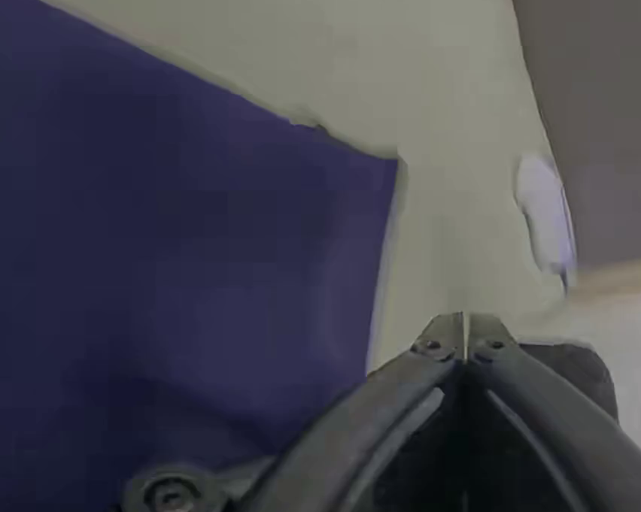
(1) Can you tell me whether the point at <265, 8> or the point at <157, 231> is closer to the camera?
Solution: It's the point at <157, 231>.
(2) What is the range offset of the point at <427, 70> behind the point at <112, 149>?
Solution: About 7.7 inches further away.
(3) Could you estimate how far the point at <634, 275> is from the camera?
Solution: Close to 19.8 inches.
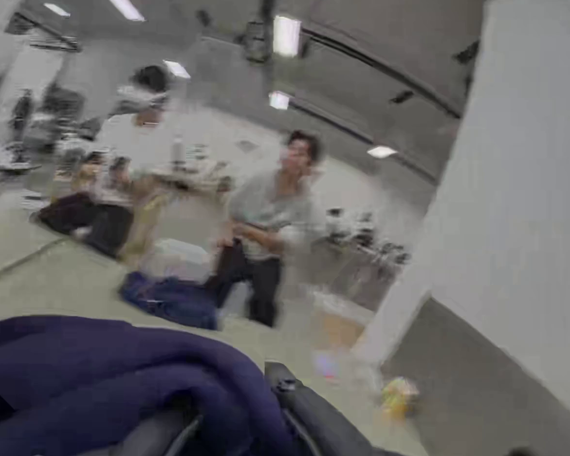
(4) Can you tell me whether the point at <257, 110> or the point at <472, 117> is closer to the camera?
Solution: It's the point at <472, 117>.
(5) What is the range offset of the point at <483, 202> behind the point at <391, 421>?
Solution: About 14.0 inches further away.
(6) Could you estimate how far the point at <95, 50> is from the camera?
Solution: Close to 278.1 inches.
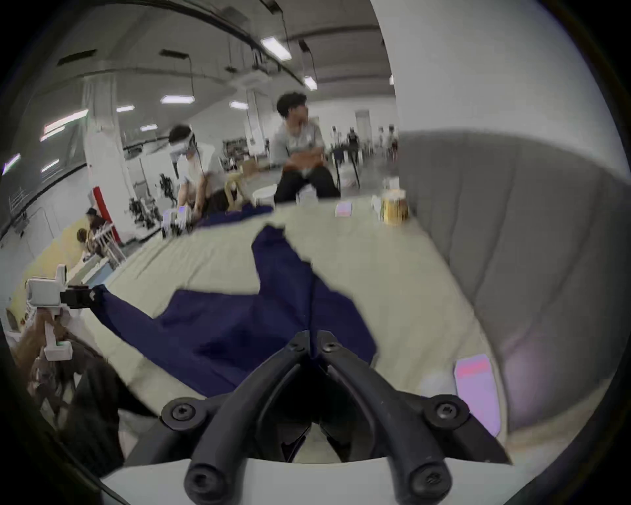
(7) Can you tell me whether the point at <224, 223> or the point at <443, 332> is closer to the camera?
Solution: It's the point at <443, 332>.
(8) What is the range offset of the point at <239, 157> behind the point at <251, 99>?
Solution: About 65.4 inches further away.
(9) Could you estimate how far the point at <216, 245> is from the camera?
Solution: Close to 31.1 inches.
